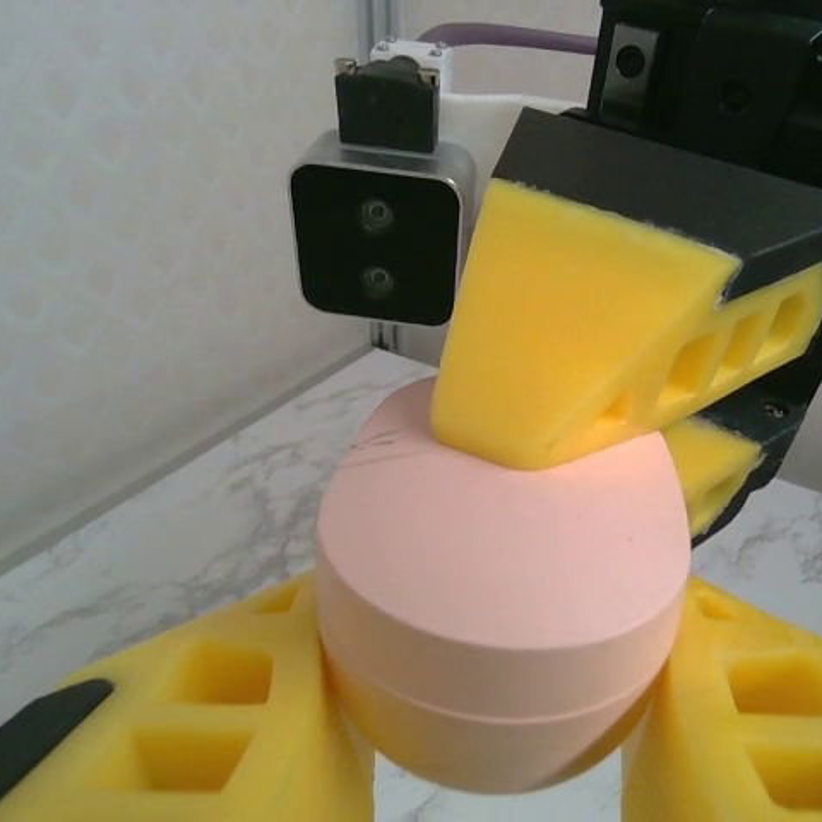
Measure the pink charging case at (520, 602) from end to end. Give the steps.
True size ≈ 3.7 cm
Edge pixels: (317, 554), (673, 639)
Size in the image = √((673 - 317)² + (639 - 554)²) = 366 px
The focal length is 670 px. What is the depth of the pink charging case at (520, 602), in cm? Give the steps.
Distance from the camera = focal length · true size / size in the image = 670 · 3.7 / 366 = 6.8 cm
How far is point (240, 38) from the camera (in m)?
0.61
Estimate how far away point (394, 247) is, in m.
0.16
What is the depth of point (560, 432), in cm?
7.8
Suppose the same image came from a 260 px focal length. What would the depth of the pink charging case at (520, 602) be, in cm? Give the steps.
Distance from the camera = focal length · true size / size in the image = 260 · 3.7 / 366 = 2.6 cm
